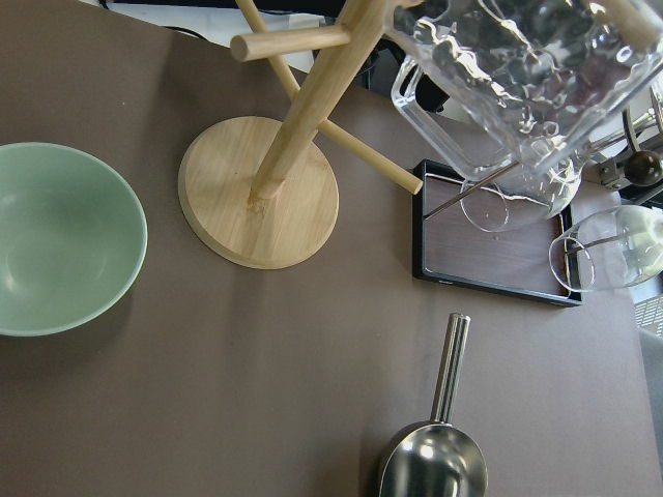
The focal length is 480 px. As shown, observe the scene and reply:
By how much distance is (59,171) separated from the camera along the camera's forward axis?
0.345 m

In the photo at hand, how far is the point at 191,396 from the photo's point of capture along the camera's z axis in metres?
0.372

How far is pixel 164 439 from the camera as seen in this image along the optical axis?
1.166 ft

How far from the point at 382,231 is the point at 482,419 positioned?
207 millimetres

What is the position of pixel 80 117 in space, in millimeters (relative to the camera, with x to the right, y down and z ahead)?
(-214, -110, 406)

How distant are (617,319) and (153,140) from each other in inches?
21.85

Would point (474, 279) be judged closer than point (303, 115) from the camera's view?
No

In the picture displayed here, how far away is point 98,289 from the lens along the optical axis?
0.342m

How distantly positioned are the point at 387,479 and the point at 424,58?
1.059ft

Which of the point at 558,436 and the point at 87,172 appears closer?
the point at 87,172

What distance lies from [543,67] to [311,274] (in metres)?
0.290

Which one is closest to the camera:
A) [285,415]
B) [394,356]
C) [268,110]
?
[285,415]

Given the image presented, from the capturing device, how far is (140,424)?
353 millimetres

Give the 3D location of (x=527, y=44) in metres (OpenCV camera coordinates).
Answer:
(0.077, -0.080, 0.189)

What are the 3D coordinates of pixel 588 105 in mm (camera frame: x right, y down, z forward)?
(99, -55, 185)

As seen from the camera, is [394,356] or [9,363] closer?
[9,363]

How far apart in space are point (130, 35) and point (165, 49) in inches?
1.28

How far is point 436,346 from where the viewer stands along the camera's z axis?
1.541 ft

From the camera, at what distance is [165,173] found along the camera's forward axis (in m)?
0.419

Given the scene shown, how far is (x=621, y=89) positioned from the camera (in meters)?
0.178

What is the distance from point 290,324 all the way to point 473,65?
280 millimetres

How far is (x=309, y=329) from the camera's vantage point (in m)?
0.425

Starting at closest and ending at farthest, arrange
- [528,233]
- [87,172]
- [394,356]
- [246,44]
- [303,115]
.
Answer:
1. [246,44]
2. [303,115]
3. [87,172]
4. [394,356]
5. [528,233]
